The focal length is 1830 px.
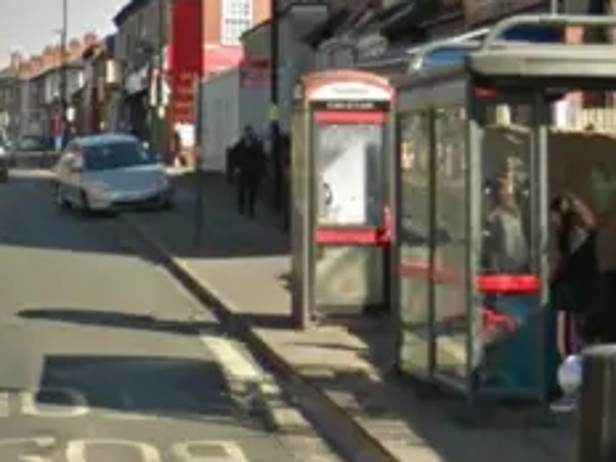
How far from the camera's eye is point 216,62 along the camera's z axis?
69.6 metres

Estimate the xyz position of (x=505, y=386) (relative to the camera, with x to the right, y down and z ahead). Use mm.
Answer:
(1335, 1048, 12532)

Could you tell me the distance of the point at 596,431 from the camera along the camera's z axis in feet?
27.7

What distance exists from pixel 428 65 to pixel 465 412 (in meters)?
2.62

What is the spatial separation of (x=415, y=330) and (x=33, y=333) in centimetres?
537

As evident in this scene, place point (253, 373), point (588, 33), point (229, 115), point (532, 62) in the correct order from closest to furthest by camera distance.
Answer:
point (532, 62)
point (253, 373)
point (588, 33)
point (229, 115)

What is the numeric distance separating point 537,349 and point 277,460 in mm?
2213

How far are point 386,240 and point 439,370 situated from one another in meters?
5.53

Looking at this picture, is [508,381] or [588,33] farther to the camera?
[588,33]

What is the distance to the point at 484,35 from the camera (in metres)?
12.8

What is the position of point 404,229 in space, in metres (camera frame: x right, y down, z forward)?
(0.74, -0.01, 14.11)

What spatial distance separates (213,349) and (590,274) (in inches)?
203

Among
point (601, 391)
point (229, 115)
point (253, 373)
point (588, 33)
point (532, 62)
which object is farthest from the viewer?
point (229, 115)

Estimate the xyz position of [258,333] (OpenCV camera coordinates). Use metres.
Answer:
(-0.47, 0.97, 17.48)

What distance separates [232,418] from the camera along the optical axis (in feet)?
42.6

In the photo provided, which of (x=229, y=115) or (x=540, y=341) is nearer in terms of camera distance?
(x=540, y=341)

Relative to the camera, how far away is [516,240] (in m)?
12.6

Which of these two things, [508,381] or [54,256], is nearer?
[508,381]

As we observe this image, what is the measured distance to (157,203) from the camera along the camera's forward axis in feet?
125

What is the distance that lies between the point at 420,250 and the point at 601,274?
1340 millimetres

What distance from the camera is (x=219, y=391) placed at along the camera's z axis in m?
14.3

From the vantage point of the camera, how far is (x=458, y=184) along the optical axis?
12514 mm

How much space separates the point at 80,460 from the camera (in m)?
11.0
